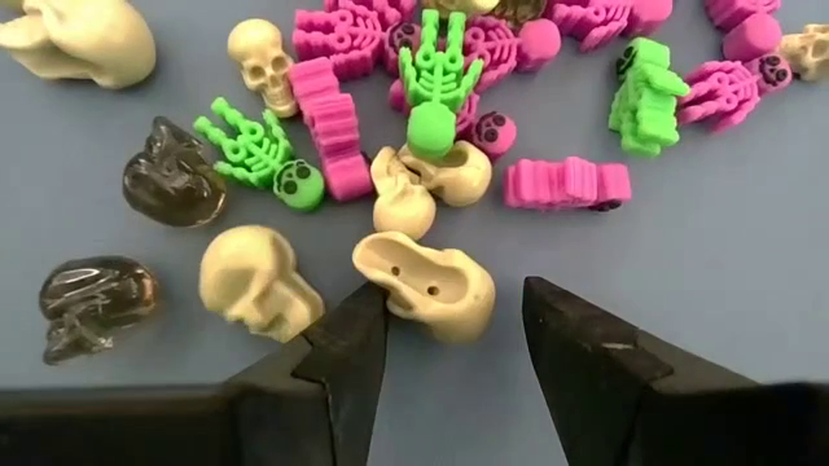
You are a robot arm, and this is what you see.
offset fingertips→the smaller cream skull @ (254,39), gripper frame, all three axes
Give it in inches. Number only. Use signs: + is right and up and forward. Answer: -1.9, 2.5, 0.6
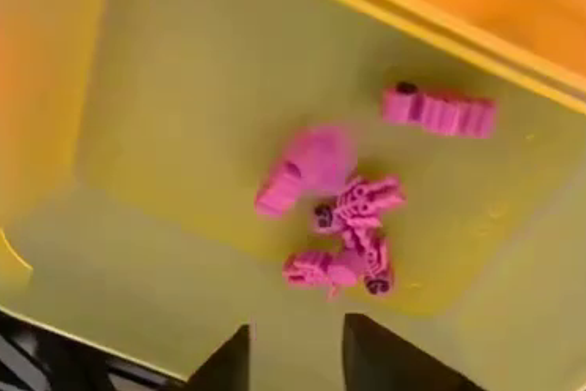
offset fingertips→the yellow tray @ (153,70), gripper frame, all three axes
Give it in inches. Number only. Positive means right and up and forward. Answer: -1.6, 2.1, 3.7
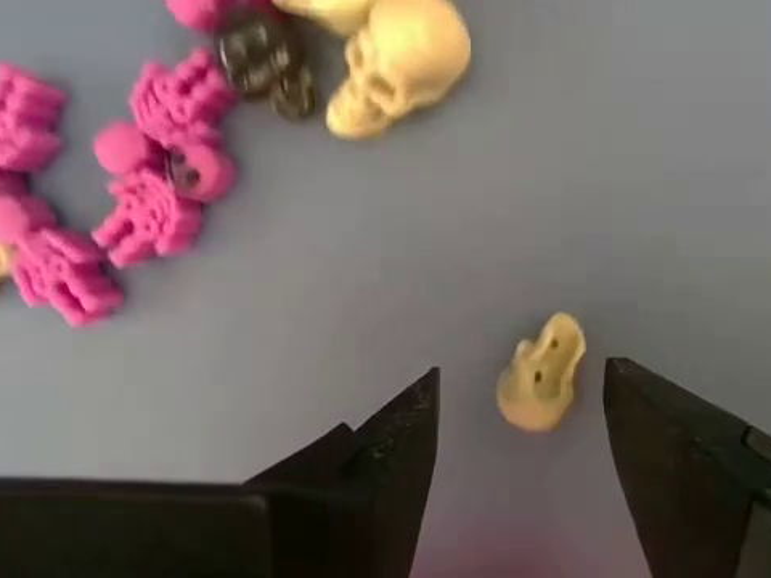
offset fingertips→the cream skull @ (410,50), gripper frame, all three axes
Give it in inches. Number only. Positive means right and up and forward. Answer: -0.8, 2.6, 0.5
